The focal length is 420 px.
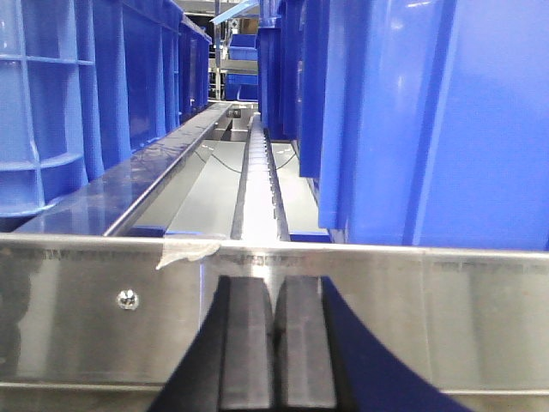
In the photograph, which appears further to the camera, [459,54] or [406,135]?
[406,135]

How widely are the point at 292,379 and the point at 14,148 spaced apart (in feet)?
0.653

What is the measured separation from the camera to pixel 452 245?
205mm

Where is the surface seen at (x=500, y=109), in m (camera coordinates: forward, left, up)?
(0.189, -0.101, 0.037)

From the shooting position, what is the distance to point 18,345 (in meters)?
0.180

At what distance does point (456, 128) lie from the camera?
7.49 inches

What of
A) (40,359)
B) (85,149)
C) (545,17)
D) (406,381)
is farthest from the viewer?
(85,149)

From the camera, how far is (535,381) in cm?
19.1

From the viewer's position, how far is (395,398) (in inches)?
2.56

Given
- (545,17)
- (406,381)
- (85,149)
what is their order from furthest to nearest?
(85,149) → (545,17) → (406,381)

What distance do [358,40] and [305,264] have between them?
105mm

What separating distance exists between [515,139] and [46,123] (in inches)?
9.31

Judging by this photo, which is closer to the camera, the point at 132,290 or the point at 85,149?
the point at 132,290

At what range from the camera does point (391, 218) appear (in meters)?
0.205

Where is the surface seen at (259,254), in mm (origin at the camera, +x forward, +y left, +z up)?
(191, 6, -28)

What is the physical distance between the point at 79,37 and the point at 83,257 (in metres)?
0.148

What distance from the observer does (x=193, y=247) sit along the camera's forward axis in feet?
0.613

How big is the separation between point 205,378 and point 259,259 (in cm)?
11.9

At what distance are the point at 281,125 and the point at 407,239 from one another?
18.37 inches

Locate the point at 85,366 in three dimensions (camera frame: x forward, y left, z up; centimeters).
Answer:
(18.2, 8.0, -7.4)

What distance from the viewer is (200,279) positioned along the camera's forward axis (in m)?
0.188

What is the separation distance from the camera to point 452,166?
7.70 inches

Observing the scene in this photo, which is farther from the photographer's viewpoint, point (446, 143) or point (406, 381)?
point (446, 143)
